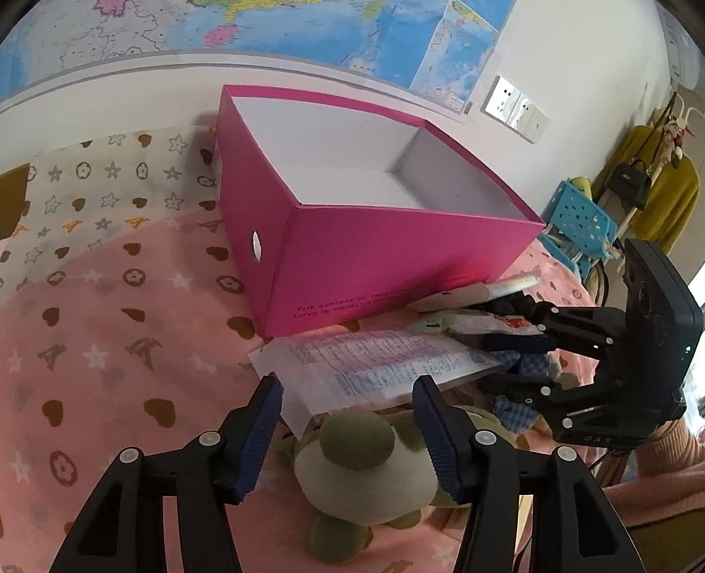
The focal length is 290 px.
Q: Please tell me the depth of the pink box near x=393, y=244 as seen from the camera. Measure in inches.
A: 6.5
Q: From the camera, how far is point x=210, y=90 in inches?
A: 9.9
Q: Find the difference in distance from the camera, point x=396, y=153 versus point x=296, y=264. Measure in inches.
A: 10.7
Q: What's the depth to the green plush frog near x=365, y=466 in inches?
A: 3.7
